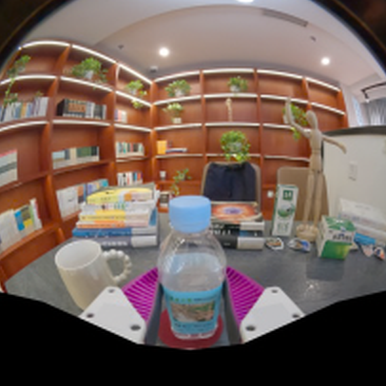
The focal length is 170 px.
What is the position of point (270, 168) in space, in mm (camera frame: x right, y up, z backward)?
(1042, 337, -2038)

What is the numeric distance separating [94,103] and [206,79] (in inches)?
60.61

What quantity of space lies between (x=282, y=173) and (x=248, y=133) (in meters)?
1.057

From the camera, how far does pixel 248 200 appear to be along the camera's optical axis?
900 millimetres

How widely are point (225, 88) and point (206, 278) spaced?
240.4 centimetres

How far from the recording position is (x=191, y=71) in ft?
6.010

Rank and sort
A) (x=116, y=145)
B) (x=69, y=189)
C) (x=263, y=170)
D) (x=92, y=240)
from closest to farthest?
(x=92, y=240) < (x=69, y=189) < (x=116, y=145) < (x=263, y=170)

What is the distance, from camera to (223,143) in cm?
200.5

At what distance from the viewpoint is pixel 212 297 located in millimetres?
100

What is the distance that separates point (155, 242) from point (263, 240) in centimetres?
24.0

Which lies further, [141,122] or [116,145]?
[141,122]

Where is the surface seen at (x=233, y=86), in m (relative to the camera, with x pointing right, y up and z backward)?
(0.522, 1.395, -1.796)

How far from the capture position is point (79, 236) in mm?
345

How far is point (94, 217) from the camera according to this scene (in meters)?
0.375

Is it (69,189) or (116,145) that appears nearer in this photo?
(69,189)

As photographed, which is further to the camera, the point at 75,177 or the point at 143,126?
the point at 143,126

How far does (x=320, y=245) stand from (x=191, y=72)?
2383 millimetres

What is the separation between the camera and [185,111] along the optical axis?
214.9 centimetres

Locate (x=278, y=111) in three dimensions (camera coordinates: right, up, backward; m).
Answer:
(1.151, 1.112, -1.819)

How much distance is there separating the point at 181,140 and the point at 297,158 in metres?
1.632

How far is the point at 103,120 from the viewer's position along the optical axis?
1.348 m

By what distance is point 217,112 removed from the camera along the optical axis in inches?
80.69

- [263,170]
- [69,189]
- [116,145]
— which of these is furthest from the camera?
[263,170]
